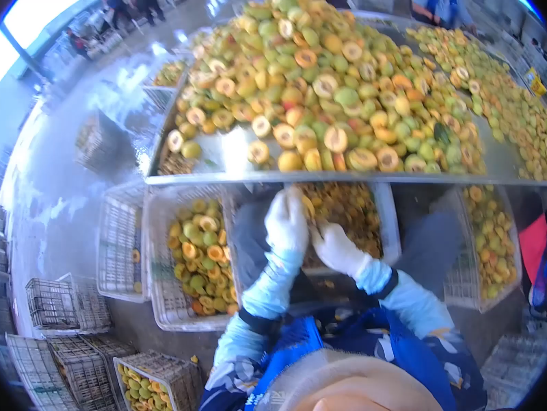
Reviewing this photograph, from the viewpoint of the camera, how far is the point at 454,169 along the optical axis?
404 millimetres

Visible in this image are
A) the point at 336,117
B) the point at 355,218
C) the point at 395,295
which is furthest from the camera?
the point at 355,218

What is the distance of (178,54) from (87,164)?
1.094 m

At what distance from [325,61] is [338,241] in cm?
50.0

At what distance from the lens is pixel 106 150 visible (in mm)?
1169

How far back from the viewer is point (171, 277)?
2.470 feet

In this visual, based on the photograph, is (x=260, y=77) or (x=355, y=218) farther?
(x=355, y=218)

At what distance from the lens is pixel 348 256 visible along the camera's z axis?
33.8 centimetres

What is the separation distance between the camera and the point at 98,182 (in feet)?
3.795

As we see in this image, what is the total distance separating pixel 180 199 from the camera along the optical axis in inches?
31.61

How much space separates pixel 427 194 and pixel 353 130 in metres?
0.585

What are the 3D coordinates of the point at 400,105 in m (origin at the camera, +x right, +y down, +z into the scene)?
(0.343, -0.264, 0.444)

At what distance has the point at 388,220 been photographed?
1.956 ft

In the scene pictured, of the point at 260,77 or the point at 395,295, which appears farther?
the point at 260,77

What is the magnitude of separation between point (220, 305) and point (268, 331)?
1.696 ft

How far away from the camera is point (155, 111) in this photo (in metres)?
1.284

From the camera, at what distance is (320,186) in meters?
0.824

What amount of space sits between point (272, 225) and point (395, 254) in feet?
1.414

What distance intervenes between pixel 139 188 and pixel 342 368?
0.977 meters

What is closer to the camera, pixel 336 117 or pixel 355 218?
pixel 336 117

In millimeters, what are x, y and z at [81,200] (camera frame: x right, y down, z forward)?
(-1478, -21, 1108)

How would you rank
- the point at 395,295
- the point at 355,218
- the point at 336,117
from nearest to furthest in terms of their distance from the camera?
1. the point at 395,295
2. the point at 336,117
3. the point at 355,218

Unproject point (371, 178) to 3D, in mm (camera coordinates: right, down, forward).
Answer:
(235, -64, 464)
